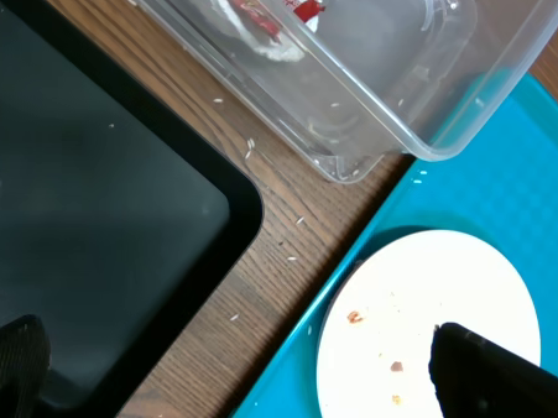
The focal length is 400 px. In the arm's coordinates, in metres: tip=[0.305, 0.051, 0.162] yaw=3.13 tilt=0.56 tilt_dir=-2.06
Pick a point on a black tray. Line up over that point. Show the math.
Black tray: at (46, 203)
Going straight down, the gripper lands at: (166, 256)
Gap right in the image ≈ -0.071 m
Gap up in the image ≈ 0.033 m
Image right, in the arm's axes = (cos(yaw), sin(yaw)) = (cos(3.13), sin(3.13)) = (-1.000, 0.012)
Image up, in the arm's axes = (-sin(yaw), cos(yaw)) = (-0.012, -1.000)
Move = gap right × image right + gap up × image up = -0.071 × (-1.000, 0.012) + 0.033 × (-0.012, -1.000) = (0.071, -0.034) m
Target = tip + move = (0.305, 0.051) + (0.071, -0.034) = (0.376, 0.017) m
Length of the move = √(0.071² + (-0.034)²) = 0.079 m
Lined up before moving (within 0.02 m)? 0.079 ≥ 0.02, so no
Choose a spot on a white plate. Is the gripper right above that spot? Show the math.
White plate: at (439, 280)
Going straight down, the gripper lands at: (166, 256)
Gap right in the image ≈ 0.201 m
Gap up in the image ≈ -0.021 m
Image right, in the arm's axes = (cos(yaw), sin(yaw)) = (cos(3.13), sin(3.13)) = (-1.000, 0.012)
Image up, in the arm's axes = (-sin(yaw), cos(yaw)) = (-0.012, -1.000)
Move = gap right × image right + gap up × image up = 0.201 × (-1.000, 0.012) + (-0.021) × (-0.012, -1.000) = (-0.201, 0.023) m
Target = tip + move = (0.305, 0.051) + (-0.201, 0.023) = (0.104, 0.074) m
Length of the move = √((-0.201)² + 0.023²) = 0.202 m
Lined up (within 0.02 m)? 0.202 ≥ 0.02, so no
